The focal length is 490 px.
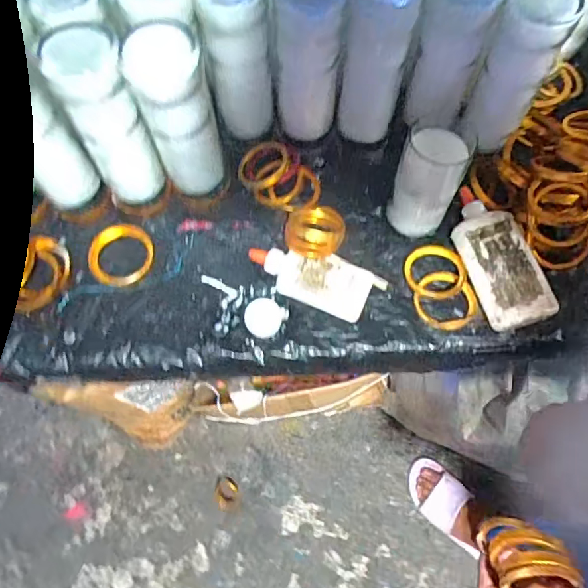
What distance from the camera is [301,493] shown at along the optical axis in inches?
43.67

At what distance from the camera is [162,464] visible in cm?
113.0

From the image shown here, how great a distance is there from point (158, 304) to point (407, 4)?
0.390 metres

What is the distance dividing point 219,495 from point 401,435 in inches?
17.26

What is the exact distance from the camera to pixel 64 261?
1.830 ft

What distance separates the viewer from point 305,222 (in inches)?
22.25

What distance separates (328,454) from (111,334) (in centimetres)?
74.7

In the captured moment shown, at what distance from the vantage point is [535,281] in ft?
1.728

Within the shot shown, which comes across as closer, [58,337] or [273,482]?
[58,337]

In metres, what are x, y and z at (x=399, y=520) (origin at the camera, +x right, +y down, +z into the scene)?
(0.232, 0.501, 1.079)

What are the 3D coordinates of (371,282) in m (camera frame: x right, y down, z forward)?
(0.087, -0.013, 0.547)

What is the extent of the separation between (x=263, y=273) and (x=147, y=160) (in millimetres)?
174

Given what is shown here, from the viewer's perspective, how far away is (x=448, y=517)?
1.061m

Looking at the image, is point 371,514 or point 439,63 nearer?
point 439,63

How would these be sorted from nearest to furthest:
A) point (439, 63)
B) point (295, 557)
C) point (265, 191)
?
point (439, 63) → point (265, 191) → point (295, 557)

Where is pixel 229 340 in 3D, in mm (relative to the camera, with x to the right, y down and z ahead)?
(-70, 50, 531)

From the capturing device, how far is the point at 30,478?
1.121 metres

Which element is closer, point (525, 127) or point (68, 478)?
point (525, 127)

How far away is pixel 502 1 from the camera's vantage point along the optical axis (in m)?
0.447

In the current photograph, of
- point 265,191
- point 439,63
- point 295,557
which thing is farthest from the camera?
point 295,557

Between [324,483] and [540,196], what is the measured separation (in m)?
0.815

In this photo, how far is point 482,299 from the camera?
533mm

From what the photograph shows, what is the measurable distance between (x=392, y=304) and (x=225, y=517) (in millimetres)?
764
